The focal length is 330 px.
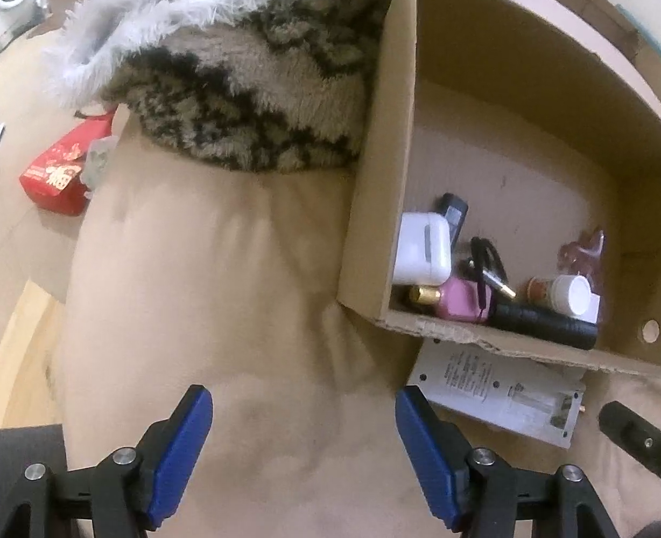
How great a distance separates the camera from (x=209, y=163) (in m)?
0.21

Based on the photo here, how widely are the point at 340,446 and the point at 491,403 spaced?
8.8cm

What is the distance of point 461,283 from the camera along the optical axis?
0.615 ft

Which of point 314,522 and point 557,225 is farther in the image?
point 557,225

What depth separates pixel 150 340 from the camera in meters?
0.17

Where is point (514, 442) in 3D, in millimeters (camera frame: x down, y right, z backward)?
(112, 127, -176)

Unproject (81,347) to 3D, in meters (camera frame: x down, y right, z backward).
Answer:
(0.045, -0.153, -0.158)

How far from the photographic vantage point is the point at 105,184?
0.20m

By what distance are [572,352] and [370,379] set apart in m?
0.12

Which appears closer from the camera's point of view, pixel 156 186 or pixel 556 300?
pixel 556 300

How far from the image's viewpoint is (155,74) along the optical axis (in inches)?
6.58

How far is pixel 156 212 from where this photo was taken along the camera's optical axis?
19.6cm

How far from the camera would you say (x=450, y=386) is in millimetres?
166

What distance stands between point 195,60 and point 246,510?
0.26 m

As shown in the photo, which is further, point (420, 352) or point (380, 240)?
point (420, 352)

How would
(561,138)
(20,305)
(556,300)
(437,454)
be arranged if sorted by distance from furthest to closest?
(20,305)
(561,138)
(556,300)
(437,454)

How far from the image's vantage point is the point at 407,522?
150mm

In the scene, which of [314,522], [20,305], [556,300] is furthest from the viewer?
[20,305]

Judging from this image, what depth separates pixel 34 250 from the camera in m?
0.60

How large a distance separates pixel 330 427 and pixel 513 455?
13.0cm

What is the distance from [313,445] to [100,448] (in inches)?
5.02

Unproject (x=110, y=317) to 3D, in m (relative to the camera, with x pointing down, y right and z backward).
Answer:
(0.027, -0.133, -0.168)

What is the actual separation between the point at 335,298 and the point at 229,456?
10.7cm
